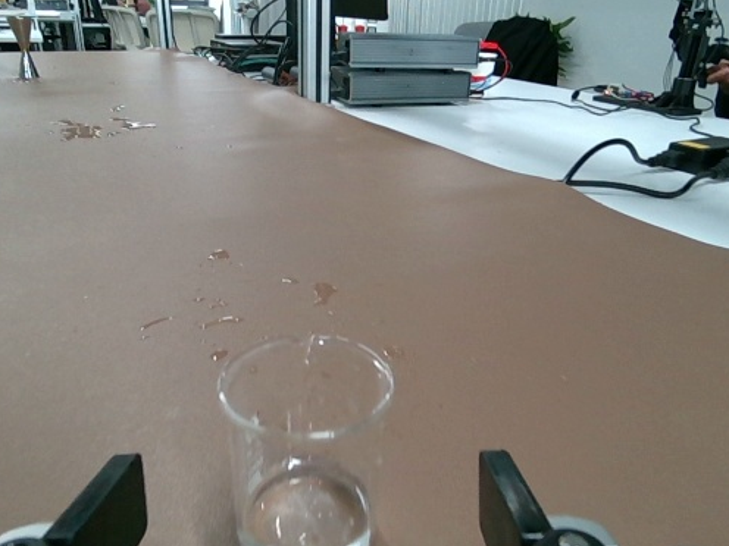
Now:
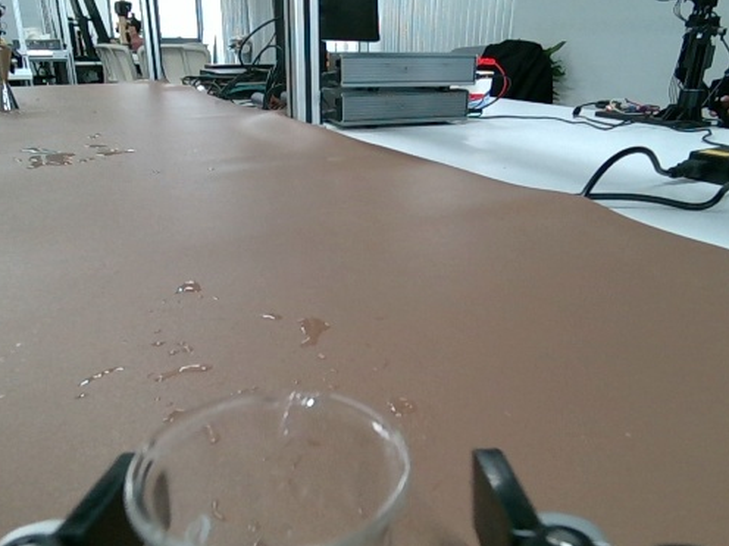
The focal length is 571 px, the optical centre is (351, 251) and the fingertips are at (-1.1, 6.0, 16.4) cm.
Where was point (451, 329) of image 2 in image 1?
[437, 295]
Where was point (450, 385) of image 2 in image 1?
[432, 338]
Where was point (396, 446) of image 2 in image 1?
[385, 373]
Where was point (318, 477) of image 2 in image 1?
[330, 393]
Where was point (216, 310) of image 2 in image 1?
[243, 274]
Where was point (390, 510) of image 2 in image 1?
[380, 410]
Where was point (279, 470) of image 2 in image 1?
[303, 391]
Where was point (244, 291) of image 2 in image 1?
[265, 259]
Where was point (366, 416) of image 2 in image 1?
[365, 352]
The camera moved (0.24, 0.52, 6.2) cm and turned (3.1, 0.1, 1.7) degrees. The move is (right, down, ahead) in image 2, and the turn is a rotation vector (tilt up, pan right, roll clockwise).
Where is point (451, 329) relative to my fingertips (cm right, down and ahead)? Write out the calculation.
In image 1: (437, 295)
Lens distortion: small, but there's too little parallax to triangulate reliably
Estimated depth ≈ 28.4 cm
Right of the camera = (x - centre x) · depth / focal length = (451 - 351) · 28.4 / 571 = 5.0 cm
Down from the camera = (y - centre y) · depth / focal length = (329 - 251) · 28.4 / 571 = 3.9 cm
Offset = (right, down, depth) - fingertips = (5.0, 3.9, 28.4) - (-1.1, 6.0, 16.4) = (6.1, -2.1, 12.0) cm
If I closed now, would that point be between the fingertips? no
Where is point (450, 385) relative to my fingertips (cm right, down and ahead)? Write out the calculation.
In image 1: (432, 338)
Lens distortion: small
Corrected for the turn = (432, 338) rotated by (-3.1, -0.1, -1.7) degrees = (435, 367)
Parallax in y = 367 - 385 = -18 px
Pixels from centre = 367 - 251 = 116 px
Depth = (focal length · move down - pixels from centre · move ahead) / parallax = (571 · 0.52 - 116 · 6.2) / (-18) = (296.92 - 719.2) / (-18) = -422.28 / (-18) = 23.5 cm
Right of the camera = (x - centre x) · depth / focal length = (450 - 351) · 23.5 / 571 = 4.1 cm
Down from the camera = (y - centre y) · depth / focal length = (385 - 251) · 23.5 / 571 = 5.5 cm
Offset = (right, down, depth) - fingertips = (4.1, 5.5, 23.5) - (-1.1, 6.0, 16.4) = (5.2, -0.5, 7.1) cm
If I closed now, would that point be between the fingertips? no
